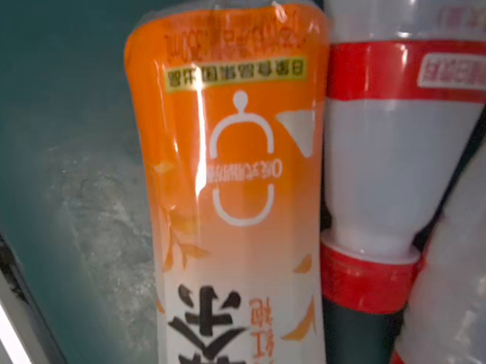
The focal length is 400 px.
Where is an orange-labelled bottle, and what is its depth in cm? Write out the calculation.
Position in the image: (236, 246)
Edges: (156, 304), (322, 302)
Apparent size = √((322 − 156)² + (304 − 302)²) = 166 px
Actual size ≈ 4.9 cm
Distance = focal length × actual size ÷ apparent size = 400 × 4.9 ÷ 166 = 11.8 cm
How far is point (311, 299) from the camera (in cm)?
11.5
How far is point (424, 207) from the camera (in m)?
0.115
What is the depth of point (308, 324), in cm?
11.5
